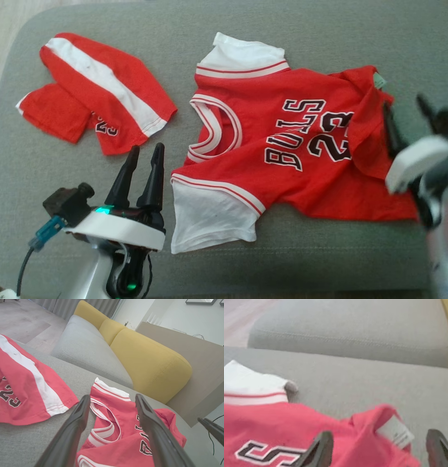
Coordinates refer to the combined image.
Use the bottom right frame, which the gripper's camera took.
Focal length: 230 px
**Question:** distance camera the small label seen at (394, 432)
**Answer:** 21 cm.

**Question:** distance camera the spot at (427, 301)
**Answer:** 76 cm.

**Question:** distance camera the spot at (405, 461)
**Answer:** 18 cm.

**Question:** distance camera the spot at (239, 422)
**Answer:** 26 cm.

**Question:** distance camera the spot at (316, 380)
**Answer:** 36 cm.

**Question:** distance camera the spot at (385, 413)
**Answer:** 21 cm.

